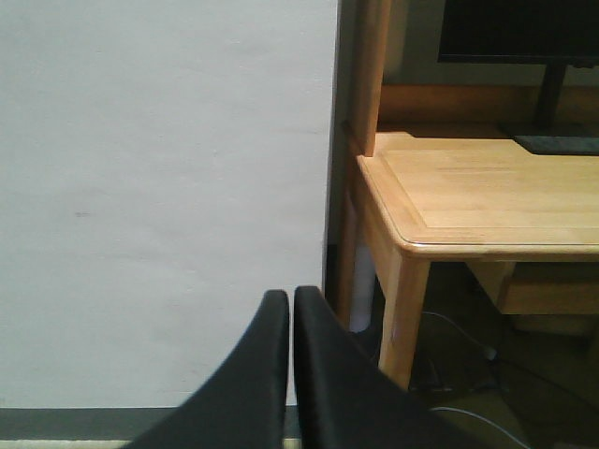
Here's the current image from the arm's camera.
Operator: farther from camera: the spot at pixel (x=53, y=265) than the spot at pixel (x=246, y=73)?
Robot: yes
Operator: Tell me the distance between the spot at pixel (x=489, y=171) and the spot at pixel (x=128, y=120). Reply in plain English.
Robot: The spot at pixel (x=489, y=171) and the spot at pixel (x=128, y=120) sit about 59.9 cm from each other.
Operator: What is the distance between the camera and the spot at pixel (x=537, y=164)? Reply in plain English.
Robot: Looking through the camera, the spot at pixel (x=537, y=164) is about 79.4 cm away.
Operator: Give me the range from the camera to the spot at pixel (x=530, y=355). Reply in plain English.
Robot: The camera depth at the spot at pixel (x=530, y=355) is 140.2 cm.
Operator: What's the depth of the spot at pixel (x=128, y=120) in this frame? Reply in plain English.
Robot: The depth of the spot at pixel (x=128, y=120) is 77.2 cm.
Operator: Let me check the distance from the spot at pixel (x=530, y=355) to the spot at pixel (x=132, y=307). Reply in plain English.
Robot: The spot at pixel (x=132, y=307) lies at a distance from the spot at pixel (x=530, y=355) of about 116.1 cm.
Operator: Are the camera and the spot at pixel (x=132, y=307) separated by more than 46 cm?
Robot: yes
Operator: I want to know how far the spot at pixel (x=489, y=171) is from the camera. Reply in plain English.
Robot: Relative to the camera, the spot at pixel (x=489, y=171) sits at a depth of 76.1 cm.
